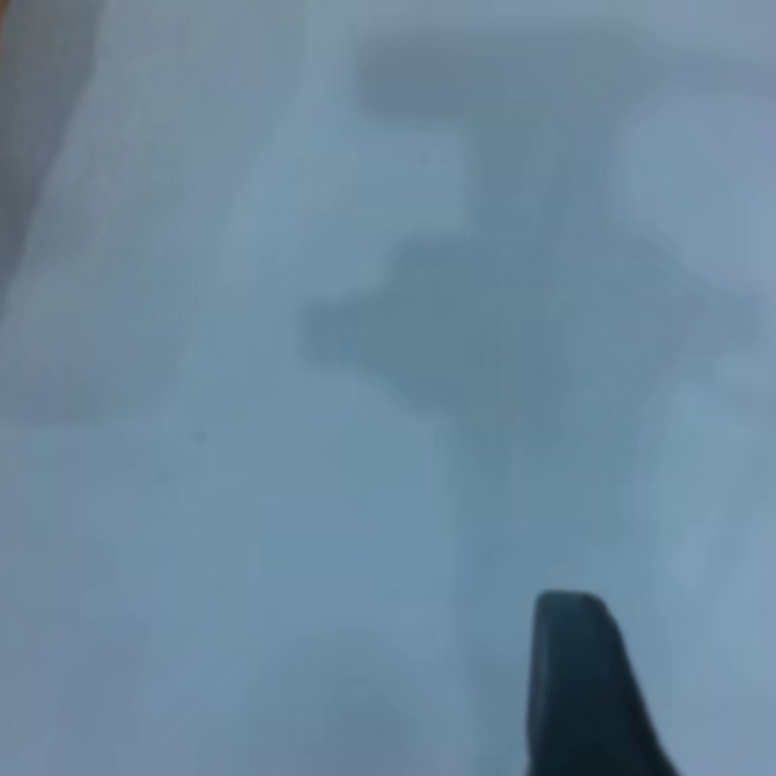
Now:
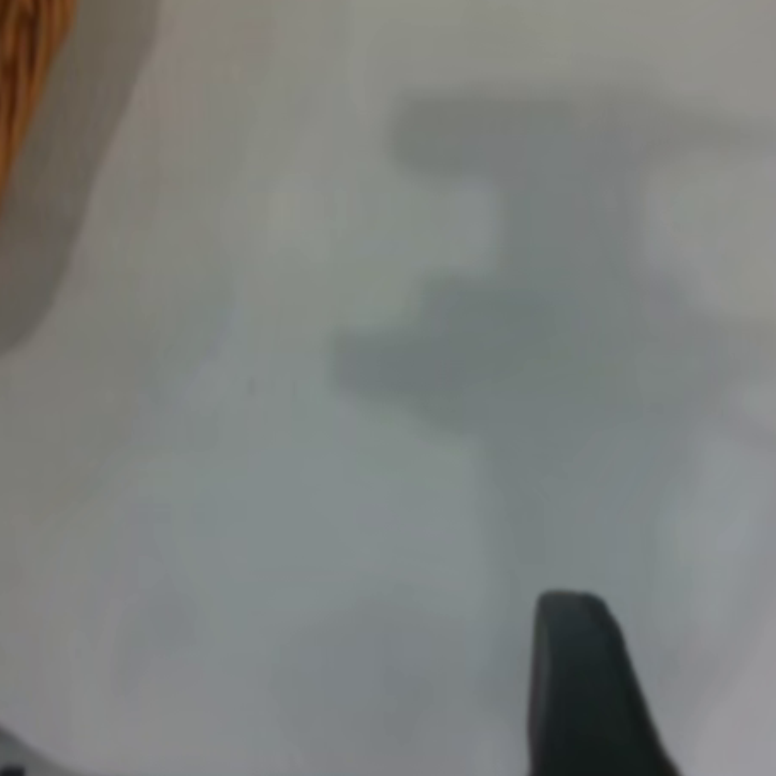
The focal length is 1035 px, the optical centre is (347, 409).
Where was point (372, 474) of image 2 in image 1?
[329, 511]
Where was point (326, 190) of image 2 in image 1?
[276, 222]
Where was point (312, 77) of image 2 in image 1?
[259, 105]
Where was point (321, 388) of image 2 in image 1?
[275, 424]
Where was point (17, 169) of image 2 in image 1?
out of view
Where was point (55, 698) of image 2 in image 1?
[7, 740]
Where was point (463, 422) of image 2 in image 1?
[421, 456]
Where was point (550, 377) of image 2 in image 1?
[509, 410]
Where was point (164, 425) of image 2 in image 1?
[112, 464]
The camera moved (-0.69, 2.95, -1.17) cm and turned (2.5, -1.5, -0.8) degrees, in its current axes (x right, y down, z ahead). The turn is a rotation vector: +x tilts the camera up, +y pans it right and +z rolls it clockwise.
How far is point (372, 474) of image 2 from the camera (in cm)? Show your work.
Match in image 1: (329, 511)
Lens distortion: small
Corrected for the turn = (329, 511) rotated by (-2.5, 1.5, 0.8) degrees = (354, 557)
Disparity in y = 557 - 474 = 83 px
Pixels from centre = 557 - 409 = 148 px
Depth = (focal length * move down - pixels from centre * move ahead) / disparity = (1035 * 2.95 - 148 * (-1.17)) / 83 = (3053.25 - (-173.16)) / 83 = 3226.41 / 83 = 38.9 cm
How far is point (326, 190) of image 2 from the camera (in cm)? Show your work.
Match in image 1: (276, 222)
Lens distortion: small
Corrected for the turn = (276, 222) rotated by (-2.5, 1.5, 0.8) degrees = (306, 268)
Disparity in y = 268 - 190 = 78 px
Pixels from centre = 268 - 409 = -141 px
Depth = (focal length * move down - pixels from centre * move ahead) / disparity = (1035 * 2.95 - (-141) * (-1.17)) / 78 = (3053.25 - 164.97) / 78 = 2888.28 / 78 = 37.0 cm
